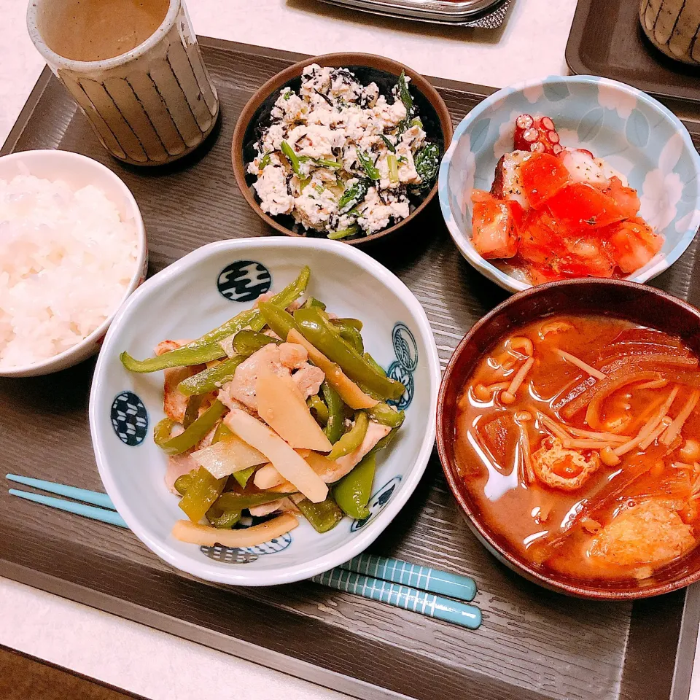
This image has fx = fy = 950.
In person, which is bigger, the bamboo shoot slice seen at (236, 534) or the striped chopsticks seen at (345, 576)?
striped chopsticks
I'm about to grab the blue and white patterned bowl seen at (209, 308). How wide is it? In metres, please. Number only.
0.155
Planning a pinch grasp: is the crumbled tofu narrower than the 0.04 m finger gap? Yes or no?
No.
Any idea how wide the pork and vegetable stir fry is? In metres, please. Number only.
0.111
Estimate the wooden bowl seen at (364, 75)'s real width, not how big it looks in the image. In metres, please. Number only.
0.109
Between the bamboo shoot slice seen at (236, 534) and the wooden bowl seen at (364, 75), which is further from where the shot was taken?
wooden bowl
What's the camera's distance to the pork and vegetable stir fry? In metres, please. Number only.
0.399
